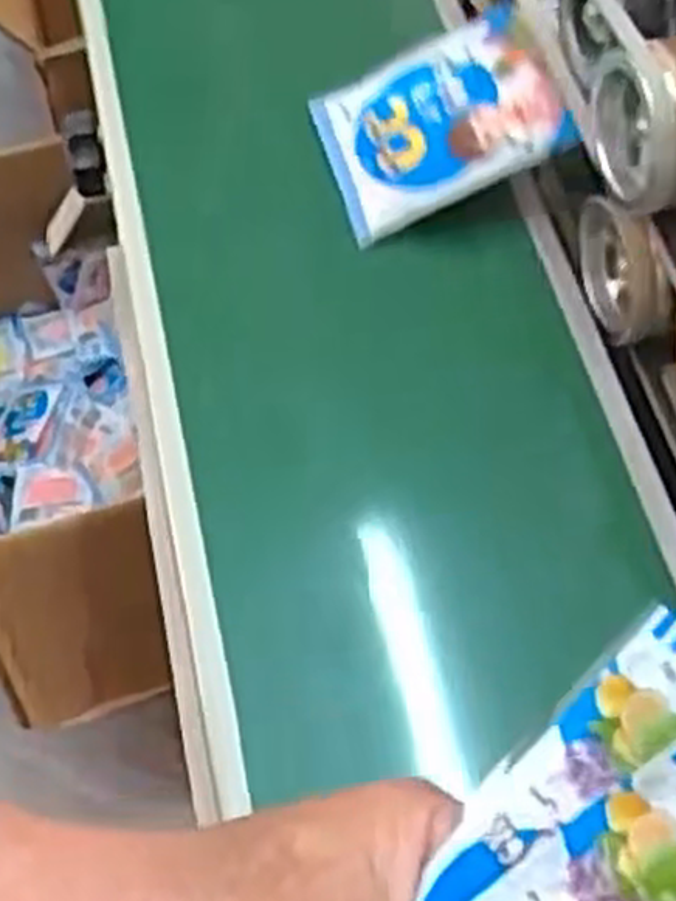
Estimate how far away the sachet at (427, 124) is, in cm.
43.1
